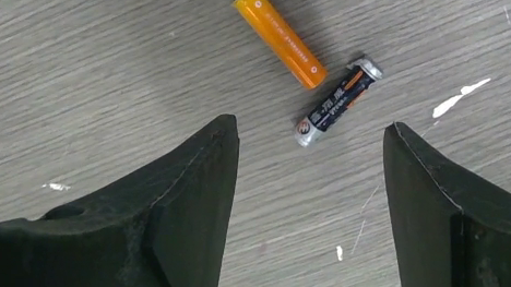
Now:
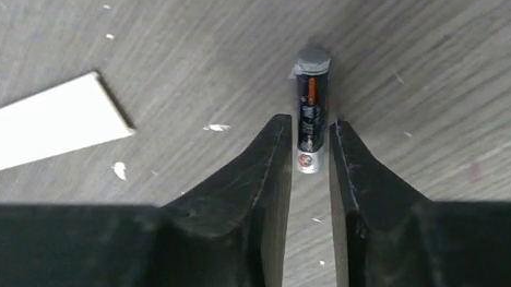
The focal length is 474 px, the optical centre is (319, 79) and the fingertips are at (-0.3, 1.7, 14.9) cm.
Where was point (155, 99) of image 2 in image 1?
out of view
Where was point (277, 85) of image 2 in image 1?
[136, 165]
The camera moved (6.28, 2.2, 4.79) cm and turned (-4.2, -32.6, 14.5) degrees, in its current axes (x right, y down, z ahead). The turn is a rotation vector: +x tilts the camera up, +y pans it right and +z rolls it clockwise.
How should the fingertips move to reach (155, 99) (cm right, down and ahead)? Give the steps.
Match in image 1: out of view, so can't triangulate
Depth ≈ 17.8 cm
Right of the camera = (x − centre x) × depth / focal length = (155 − 319) × 17.8 / 474 = -6.2 cm
Down from the camera = (y − centre y) × depth / focal length = (99 − 79) × 17.8 / 474 = 0.8 cm
Offset = (right, down, depth) − fingertips = (-6.2, 0.8, 17.8) − (-0.3, 1.7, 14.9) = (-5.9, -0.9, 2.9) cm
Between the fingers? no
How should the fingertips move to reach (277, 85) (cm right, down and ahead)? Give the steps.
Match in image 1: (136, 165)
Lens distortion: small
Without the rotation = (136, 165) rotated by (4.2, 32.6, -14.5) degrees = (435, 134)
Parallax in x = 435 − 277 = 158 px
Pixels from centre = 435 − 319 = 116 px
Depth = (focal length × move right − pixels from centre × move ahead) / parallax = (474 × 6.28 − 116 × 4.79) / 158 = (2976.72 − 555.64) / 158 = 2421.08 / 158 = 15.3 cm
Right of the camera = (x − centre x) × depth / focal length = (277 − 319) × 15.3 / 474 = -1.4 cm
Down from the camera = (y − centre y) × depth / focal length = (85 − 79) × 15.3 / 474 = 0.2 cm
Offset = (right, down, depth) − fingertips = (-1.4, 0.2, 15.3) − (-0.3, 1.7, 14.9) = (-1.1, -1.5, 0.4) cm
Between the fingers? maybe
